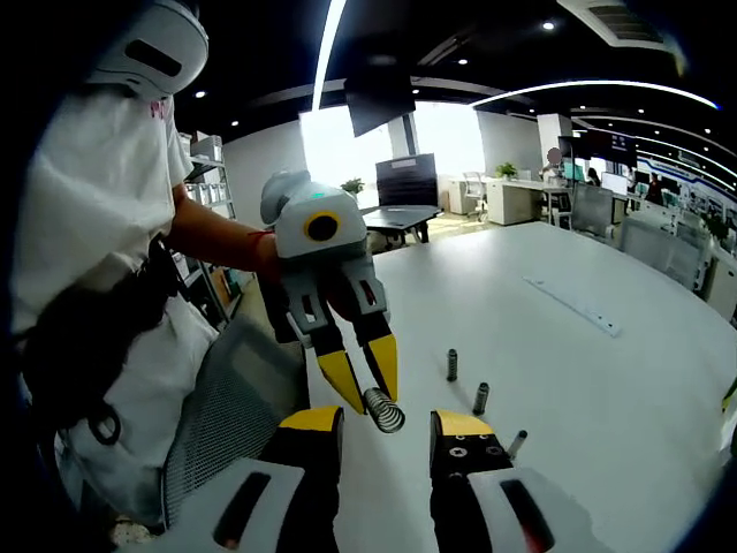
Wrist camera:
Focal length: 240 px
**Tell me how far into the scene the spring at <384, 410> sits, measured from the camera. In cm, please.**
Roughly 13.7 cm.

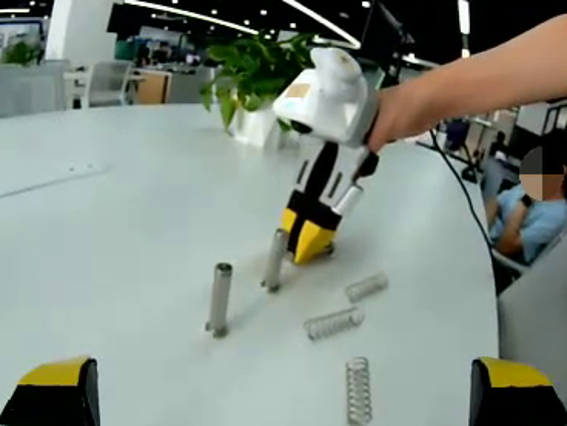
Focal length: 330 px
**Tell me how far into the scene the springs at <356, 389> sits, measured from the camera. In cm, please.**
Roughly 20.1 cm.

